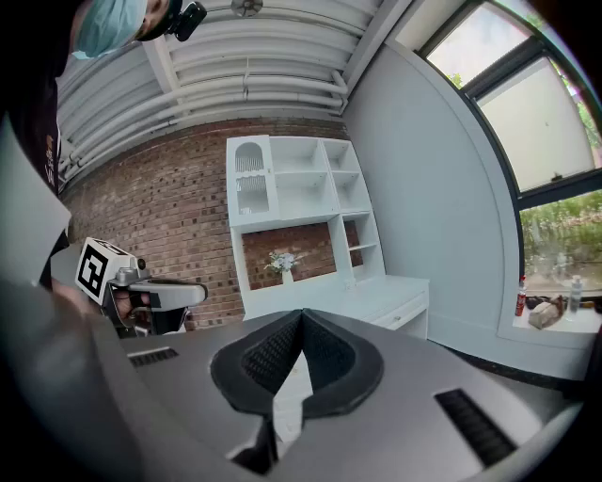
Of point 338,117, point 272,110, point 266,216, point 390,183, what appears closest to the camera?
point 266,216

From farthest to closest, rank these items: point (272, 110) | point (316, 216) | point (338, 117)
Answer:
point (338, 117), point (272, 110), point (316, 216)

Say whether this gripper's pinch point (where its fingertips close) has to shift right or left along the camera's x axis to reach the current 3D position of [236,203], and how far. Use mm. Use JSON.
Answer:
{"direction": "left", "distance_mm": 398}

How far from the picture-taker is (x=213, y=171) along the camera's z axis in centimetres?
109.6

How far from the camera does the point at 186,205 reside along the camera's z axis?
3.322 feet

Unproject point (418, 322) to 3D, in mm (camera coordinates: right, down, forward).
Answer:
(736, 529, 687)

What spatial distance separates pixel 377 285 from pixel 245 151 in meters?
1.270

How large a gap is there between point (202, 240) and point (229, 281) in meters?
0.401

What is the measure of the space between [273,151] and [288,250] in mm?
846

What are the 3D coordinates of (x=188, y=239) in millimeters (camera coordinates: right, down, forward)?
(-949, -3, 989)

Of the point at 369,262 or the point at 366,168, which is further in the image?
the point at 366,168

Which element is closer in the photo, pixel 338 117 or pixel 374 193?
pixel 374 193

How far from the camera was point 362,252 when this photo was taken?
47.26 inches

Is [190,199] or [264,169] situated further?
[190,199]

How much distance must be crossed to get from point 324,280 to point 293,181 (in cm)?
81.8

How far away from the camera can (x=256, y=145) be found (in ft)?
2.871

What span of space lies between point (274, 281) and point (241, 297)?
29.3cm

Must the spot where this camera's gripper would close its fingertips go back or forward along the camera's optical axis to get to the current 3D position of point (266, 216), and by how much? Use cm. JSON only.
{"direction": "forward", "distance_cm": 72.1}

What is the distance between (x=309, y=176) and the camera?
1.018 metres

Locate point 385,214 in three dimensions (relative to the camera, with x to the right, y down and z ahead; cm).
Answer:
(79.0, -24.9, 125.1)

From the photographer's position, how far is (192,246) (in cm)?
99.0

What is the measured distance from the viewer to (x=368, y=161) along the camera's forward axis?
4.323ft

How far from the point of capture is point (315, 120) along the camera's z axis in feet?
4.742

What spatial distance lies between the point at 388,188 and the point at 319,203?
664mm

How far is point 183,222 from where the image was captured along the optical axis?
993 millimetres

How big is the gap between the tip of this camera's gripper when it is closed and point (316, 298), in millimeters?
793

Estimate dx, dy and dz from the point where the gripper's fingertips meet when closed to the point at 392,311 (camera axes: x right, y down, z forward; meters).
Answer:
(0.429, 0.284, 0.459)
